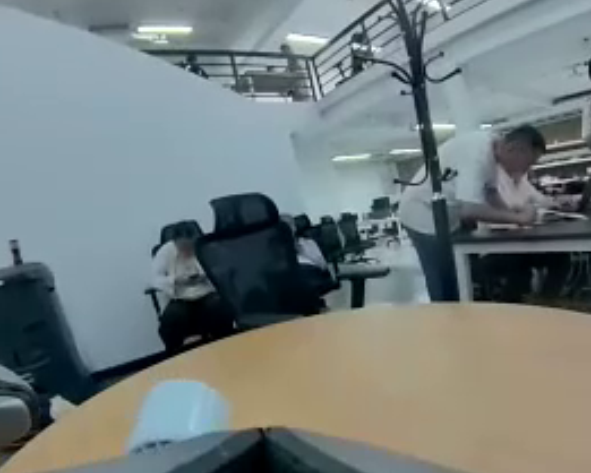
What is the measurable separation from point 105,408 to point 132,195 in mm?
2199

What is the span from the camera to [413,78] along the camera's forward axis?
1.02 meters

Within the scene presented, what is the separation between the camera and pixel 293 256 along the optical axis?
4.900ft

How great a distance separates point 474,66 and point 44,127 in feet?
12.92

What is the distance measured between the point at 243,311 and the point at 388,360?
2.644 ft

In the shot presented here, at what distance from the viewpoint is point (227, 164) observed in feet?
9.52

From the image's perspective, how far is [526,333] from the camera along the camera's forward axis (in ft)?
1.61

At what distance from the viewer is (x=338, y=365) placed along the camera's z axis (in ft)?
1.79

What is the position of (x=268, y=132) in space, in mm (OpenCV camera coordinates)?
(-251, -988, 3182)

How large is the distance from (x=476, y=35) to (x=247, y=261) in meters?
3.15

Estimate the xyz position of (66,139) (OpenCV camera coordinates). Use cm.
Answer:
(-163.3, -72.9, 214.7)

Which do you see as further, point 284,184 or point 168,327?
point 284,184

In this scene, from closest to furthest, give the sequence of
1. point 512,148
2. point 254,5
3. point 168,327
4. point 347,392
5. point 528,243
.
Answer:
point 347,392, point 528,243, point 512,148, point 168,327, point 254,5

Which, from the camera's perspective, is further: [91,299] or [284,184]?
[284,184]

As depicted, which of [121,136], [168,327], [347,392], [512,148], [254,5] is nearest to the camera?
[347,392]

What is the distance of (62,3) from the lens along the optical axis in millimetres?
4279

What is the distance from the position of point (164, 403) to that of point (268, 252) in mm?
1264

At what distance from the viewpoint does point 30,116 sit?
200.0cm

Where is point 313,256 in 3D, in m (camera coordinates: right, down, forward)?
(0.135, 0.150, 2.532)

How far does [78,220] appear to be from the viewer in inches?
84.49

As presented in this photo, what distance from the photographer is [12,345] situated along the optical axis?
1407mm

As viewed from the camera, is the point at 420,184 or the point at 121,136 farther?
the point at 121,136

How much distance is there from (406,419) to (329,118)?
15.880ft
